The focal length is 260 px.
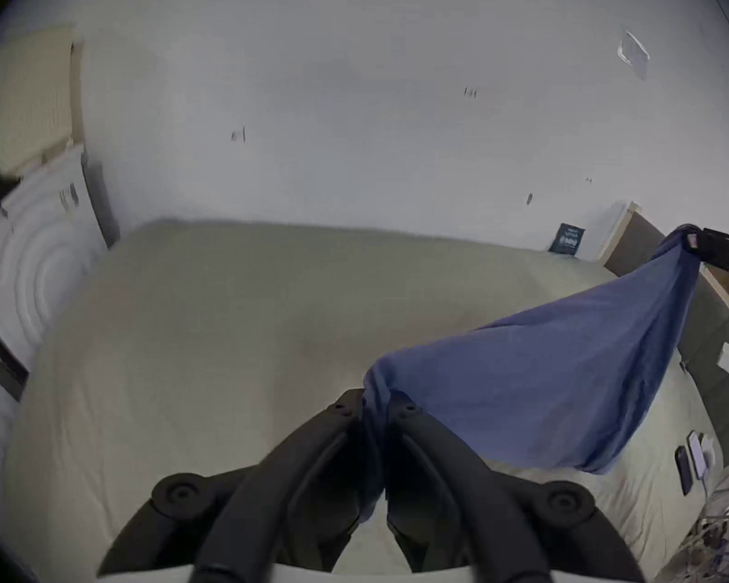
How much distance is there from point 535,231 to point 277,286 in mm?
947

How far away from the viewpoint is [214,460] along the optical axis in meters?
0.279

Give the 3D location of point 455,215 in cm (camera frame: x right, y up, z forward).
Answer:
(30.6, 25.8, 81.4)

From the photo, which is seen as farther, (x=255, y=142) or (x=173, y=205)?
(x=173, y=205)

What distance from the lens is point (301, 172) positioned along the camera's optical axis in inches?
27.51

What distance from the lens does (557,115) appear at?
55.5cm

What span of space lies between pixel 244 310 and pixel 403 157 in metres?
0.586

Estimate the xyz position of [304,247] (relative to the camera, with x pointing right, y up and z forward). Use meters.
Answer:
(-0.164, 0.118, 0.689)

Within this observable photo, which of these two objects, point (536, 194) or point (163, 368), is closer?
point (163, 368)

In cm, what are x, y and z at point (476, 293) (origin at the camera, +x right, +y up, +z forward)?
(28.2, -0.7, 61.7)

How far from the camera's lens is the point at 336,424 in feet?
0.272

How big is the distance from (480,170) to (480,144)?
8.7 cm

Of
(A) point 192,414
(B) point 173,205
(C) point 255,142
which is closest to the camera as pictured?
(A) point 192,414

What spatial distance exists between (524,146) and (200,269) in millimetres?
1011

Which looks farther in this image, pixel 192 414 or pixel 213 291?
pixel 213 291

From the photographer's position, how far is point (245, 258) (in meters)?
0.621

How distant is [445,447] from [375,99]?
748 millimetres

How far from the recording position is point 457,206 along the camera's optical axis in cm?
79.2

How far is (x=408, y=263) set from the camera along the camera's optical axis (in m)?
0.685

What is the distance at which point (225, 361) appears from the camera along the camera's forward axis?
0.401m

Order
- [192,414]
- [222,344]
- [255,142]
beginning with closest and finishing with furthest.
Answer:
1. [192,414]
2. [222,344]
3. [255,142]

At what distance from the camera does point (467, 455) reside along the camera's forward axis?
2.48 inches

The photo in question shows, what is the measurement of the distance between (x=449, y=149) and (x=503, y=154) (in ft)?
0.616
